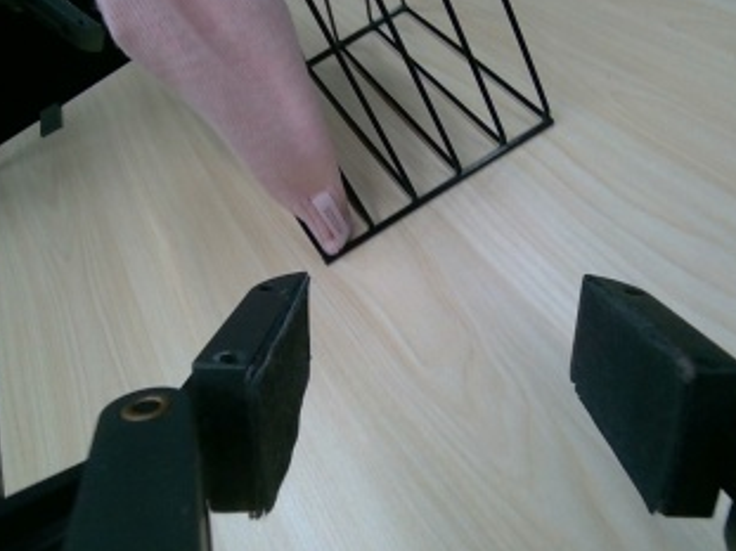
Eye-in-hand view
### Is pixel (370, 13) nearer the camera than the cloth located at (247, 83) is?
No

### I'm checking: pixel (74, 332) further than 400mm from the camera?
No

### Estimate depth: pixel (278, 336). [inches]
About 3.2in

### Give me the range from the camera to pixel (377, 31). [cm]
About 41.2cm

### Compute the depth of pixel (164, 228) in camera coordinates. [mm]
About 371mm

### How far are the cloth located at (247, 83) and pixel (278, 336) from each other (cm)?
About 17.7cm

